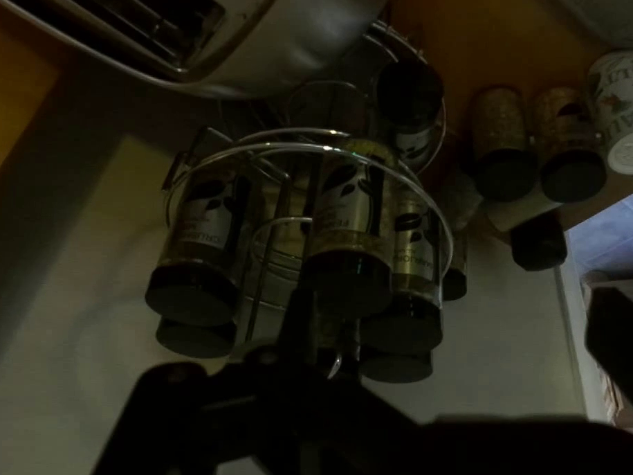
the surface at <4, 27> observed depth:
26.7cm
closer to camera (the surface at <516, 282> vs the jars @ <349, 201>):
the jars @ <349, 201>
which farther the surface at <431, 263> vs the surface at <23, 300>:
the surface at <23, 300>
the surface at <5, 338> distance from viewpoint:
30.2cm
the surface at <74, 421> distance to camera:
30.1cm
